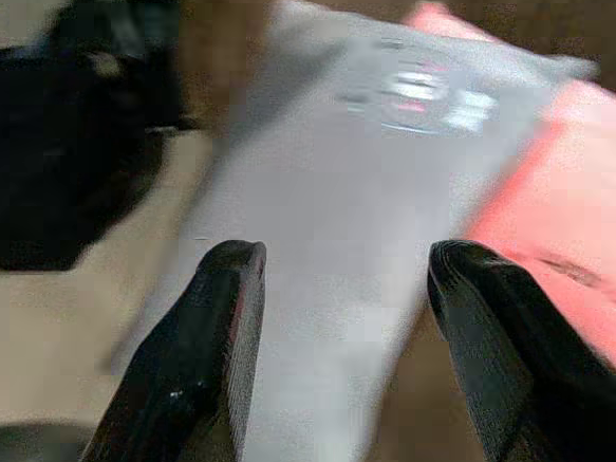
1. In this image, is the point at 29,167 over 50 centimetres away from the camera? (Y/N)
Y
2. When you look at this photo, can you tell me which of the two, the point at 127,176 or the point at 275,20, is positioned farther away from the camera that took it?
the point at 127,176
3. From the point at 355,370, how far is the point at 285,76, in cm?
about 23.1 centimetres
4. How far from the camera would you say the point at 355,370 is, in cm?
about 29.0 centimetres
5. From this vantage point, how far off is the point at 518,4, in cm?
about 47.6 centimetres
